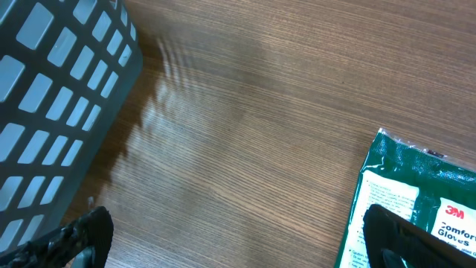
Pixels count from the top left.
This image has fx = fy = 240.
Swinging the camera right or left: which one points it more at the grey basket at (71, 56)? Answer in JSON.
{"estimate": "left"}

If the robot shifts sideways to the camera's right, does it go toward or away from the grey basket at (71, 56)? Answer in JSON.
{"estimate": "away from"}

